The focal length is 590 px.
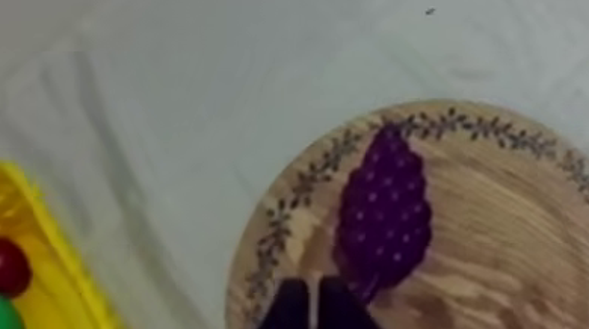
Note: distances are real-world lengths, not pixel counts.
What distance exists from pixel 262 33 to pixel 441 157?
0.222 meters

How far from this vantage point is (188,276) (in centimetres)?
48.2

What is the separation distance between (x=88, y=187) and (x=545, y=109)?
1.367 ft

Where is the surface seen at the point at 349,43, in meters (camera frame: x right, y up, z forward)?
(0.051, 0.113, 0.537)

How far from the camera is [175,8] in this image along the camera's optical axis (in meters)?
0.602

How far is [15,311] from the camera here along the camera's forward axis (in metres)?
0.459

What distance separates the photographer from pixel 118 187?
522 millimetres

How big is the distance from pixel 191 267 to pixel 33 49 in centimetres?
29.5

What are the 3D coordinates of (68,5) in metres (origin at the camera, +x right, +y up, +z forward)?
(-0.237, 0.165, 0.563)

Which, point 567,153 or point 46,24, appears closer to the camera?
point 567,153

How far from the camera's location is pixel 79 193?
0.529 metres

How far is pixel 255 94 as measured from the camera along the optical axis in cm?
54.2

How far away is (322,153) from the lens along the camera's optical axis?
0.486 meters

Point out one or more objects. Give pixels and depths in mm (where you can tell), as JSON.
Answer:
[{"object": "grapes", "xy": [384, 209]}, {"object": "board", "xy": [533, 313], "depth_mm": 394}]

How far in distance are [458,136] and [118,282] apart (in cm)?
31.2

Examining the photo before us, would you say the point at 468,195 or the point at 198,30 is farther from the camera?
the point at 198,30

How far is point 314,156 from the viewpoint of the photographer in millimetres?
486

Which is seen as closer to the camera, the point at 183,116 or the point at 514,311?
the point at 514,311
